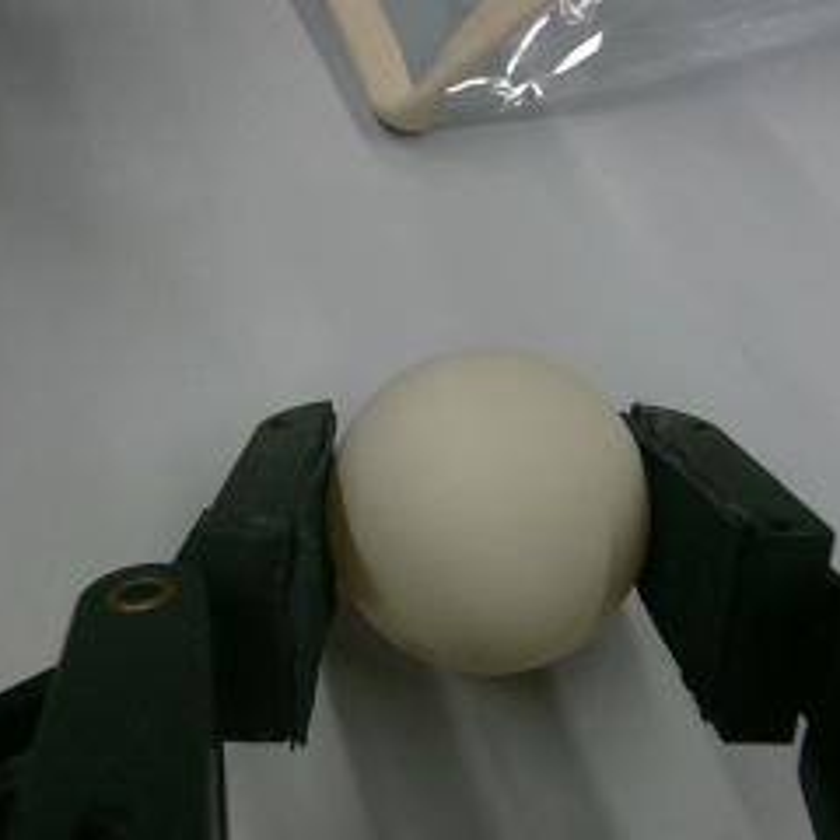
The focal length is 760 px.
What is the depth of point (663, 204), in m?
0.15
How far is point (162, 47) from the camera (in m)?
0.16
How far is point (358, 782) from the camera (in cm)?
10.0
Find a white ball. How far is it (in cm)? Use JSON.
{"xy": [488, 481], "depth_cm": 6.8}
